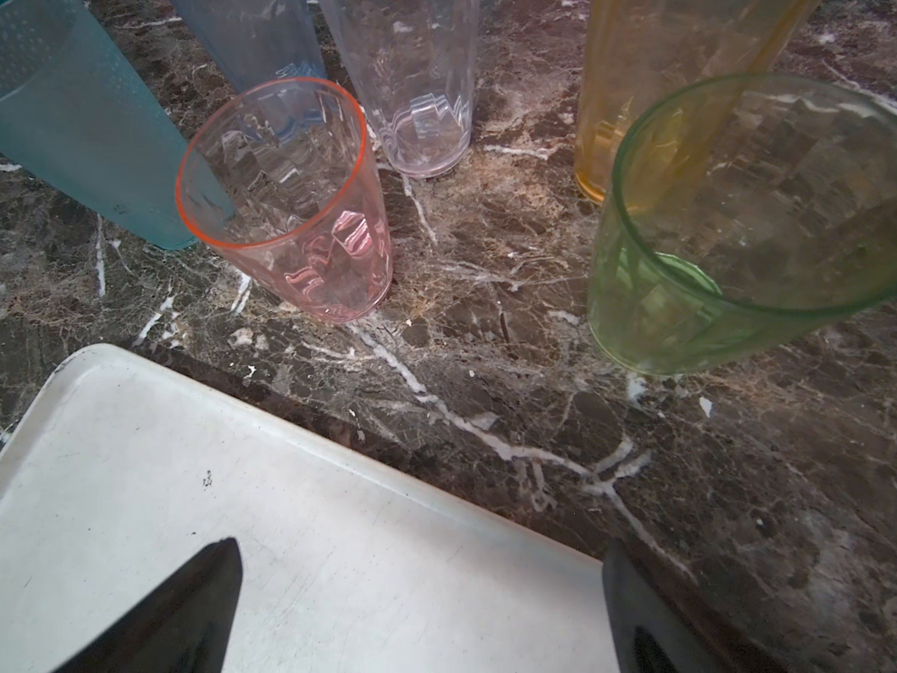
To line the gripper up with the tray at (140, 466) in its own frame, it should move 157 mm left and 67 mm down.
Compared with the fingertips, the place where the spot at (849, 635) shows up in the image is lower.
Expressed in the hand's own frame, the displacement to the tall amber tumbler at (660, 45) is 90 mm right, 118 mm up and 106 mm forward.
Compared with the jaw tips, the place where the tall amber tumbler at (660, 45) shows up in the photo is higher.
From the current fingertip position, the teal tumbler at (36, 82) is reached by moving 163 mm left, 110 mm up and 135 mm forward.
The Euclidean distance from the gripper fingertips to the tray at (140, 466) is 200 mm.
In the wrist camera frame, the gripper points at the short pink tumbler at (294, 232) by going up.
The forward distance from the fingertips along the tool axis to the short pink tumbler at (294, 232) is 79 mm.
